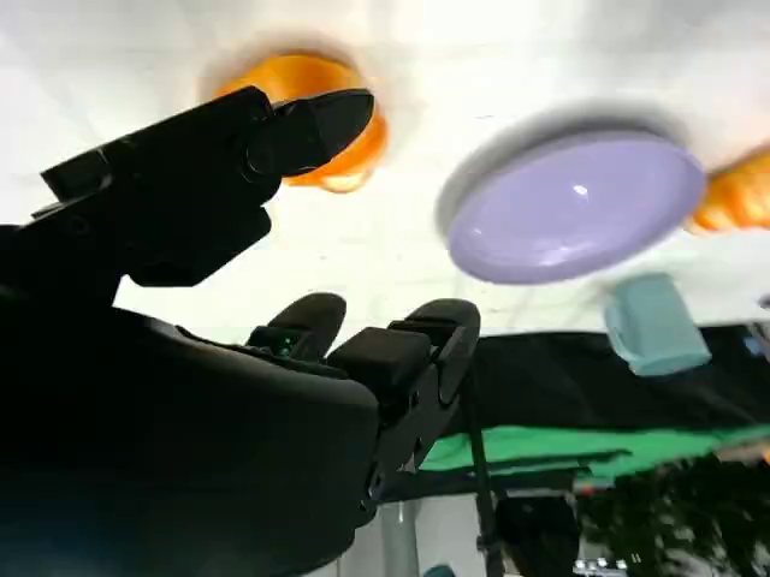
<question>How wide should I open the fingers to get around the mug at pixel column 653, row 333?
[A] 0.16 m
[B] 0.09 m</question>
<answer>B</answer>
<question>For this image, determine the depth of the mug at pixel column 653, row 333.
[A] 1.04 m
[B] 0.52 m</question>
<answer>B</answer>
